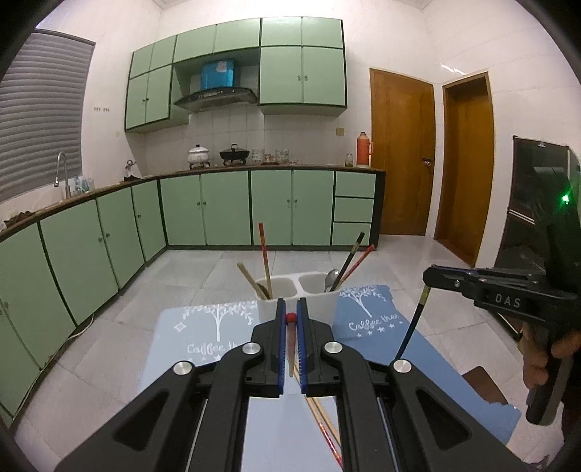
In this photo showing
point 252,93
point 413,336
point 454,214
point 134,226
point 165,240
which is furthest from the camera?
point 454,214

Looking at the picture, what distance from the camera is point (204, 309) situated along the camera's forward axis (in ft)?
1.624

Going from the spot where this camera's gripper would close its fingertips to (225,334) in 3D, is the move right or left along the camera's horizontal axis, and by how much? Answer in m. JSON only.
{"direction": "left", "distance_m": 0.136}

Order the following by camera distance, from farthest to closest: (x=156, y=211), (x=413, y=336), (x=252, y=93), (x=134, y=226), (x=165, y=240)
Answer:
(x=165, y=240) > (x=156, y=211) > (x=252, y=93) > (x=134, y=226) > (x=413, y=336)

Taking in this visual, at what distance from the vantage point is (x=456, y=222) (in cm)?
219.0

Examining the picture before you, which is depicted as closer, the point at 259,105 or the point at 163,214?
the point at 259,105

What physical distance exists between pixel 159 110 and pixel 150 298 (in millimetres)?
1804

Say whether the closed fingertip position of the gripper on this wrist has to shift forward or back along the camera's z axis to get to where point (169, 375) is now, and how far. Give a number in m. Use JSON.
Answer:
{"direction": "back", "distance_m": 0.073}

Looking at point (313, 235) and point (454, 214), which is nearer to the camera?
point (313, 235)

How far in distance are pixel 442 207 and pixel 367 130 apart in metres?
1.325

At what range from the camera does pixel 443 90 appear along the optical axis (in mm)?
1702

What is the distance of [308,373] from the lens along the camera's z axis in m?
0.069

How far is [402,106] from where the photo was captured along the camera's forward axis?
198.2 cm

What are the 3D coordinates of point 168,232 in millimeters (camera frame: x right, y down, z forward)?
(-1260, -152, 2049)

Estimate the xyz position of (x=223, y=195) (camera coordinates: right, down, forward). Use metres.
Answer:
(-0.603, -0.459, 1.908)

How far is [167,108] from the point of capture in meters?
1.646

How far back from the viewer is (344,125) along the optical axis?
6.947 feet

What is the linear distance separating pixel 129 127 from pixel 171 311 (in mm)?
2393

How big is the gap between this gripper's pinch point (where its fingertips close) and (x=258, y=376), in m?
0.065

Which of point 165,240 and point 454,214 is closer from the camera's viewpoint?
point 165,240

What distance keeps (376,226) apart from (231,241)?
4.539 ft

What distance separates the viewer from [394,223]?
8.345 feet

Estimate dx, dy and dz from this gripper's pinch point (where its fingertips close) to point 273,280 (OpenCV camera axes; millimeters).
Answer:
(-32, 28, 286)

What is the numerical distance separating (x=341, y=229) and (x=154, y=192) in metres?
1.816

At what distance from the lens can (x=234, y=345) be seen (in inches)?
15.80

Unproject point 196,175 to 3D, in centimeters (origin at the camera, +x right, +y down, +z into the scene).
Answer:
(-86.0, -64.8, 183.2)

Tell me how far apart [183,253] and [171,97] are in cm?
162.2
